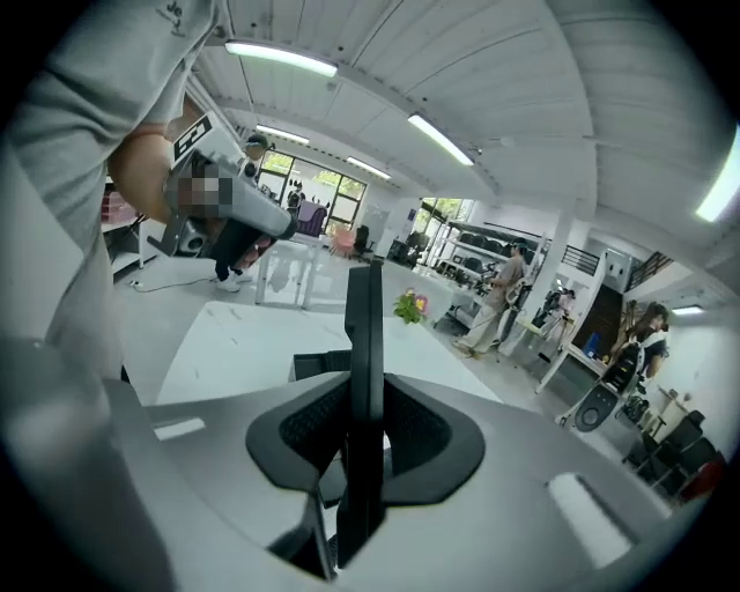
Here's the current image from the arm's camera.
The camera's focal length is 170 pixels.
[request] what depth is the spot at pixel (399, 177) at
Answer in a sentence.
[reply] Seen from the camera, the spot at pixel (399, 177) lies at a depth of 4.60 meters.
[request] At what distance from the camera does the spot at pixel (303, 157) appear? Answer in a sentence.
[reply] The depth of the spot at pixel (303, 157) is 4.37 meters.
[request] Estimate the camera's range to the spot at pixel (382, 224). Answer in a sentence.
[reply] From where the picture was taken, the spot at pixel (382, 224) is about 5.75 meters away.
